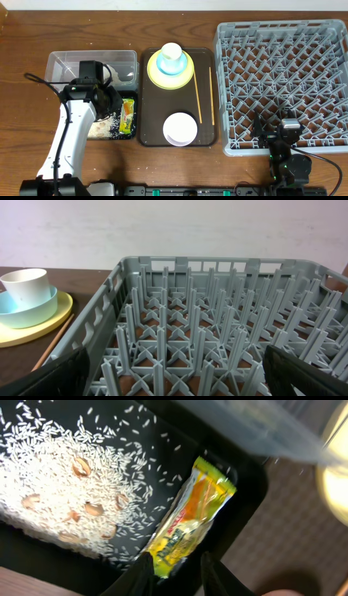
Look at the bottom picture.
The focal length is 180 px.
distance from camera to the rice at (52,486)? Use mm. 173
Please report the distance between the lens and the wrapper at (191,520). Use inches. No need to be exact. 8
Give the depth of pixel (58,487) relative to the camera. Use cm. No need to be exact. 17
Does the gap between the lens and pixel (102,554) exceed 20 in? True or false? False.
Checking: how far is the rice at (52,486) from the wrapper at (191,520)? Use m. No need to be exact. 0.15
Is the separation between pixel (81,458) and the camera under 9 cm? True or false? False.
